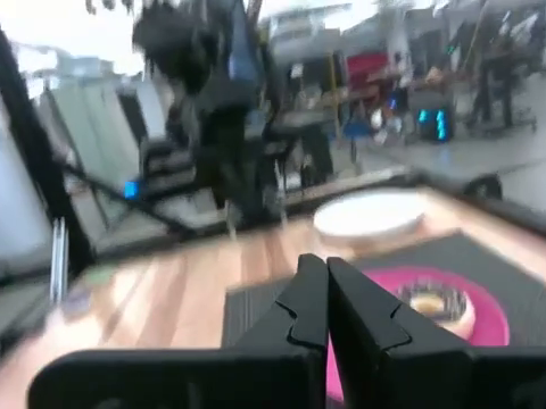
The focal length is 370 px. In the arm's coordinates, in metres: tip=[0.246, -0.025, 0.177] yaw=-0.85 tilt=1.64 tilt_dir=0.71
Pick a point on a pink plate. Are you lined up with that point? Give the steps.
Pink plate: pixel (489, 335)
Spot straight below the gripper: below the image
Gap right in the image: about 0.131 m
Gap up in the image: about 0.171 m
Image right, in the arm's axes = (cos(yaw), sin(yaw)) = (cos(-0.85), sin(-0.85)) = (0.660, -0.751)
Image up, in the arm's axes = (-sin(yaw), cos(yaw)) = (0.751, 0.660)
Move = gap right * image right + gap up * image up = 0.131 * (0.660, -0.751) + 0.171 * (0.751, 0.660) = (0.215, 0.014) m
Goal = tip + move = (0.246, -0.025) + (0.215, 0.014) = (0.461, -0.011) m
Distance to move = sqrt(0.215^2 + 0.014^2) = 0.215 m
Lined up (within 0.02 m)? 0.215 >= 0.02, so no
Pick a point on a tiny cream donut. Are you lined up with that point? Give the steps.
Tiny cream donut: pixel (431, 297)
Spot straight below the gripper: below the image
Gap right in the image: about 0.101 m
Gap up in the image: about 0.220 m
Image right, in the arm's axes = (cos(yaw), sin(yaw)) = (cos(-0.85), sin(-0.85)) = (0.660, -0.751)
Image up, in the arm's axes = (-sin(yaw), cos(yaw)) = (0.751, 0.660)
Move = gap right * image right + gap up * image up = 0.101 * (0.660, -0.751) + 0.220 * (0.751, 0.660) = (0.232, 0.069) m
Goal = tip + move = (0.246, -0.025) + (0.232, 0.069) = (0.478, 0.044) m
Distance to move = sqrt(0.232^2 + 0.069^2) = 0.242 m
Lined up (within 0.02 m)? 0.242 >= 0.02, so no
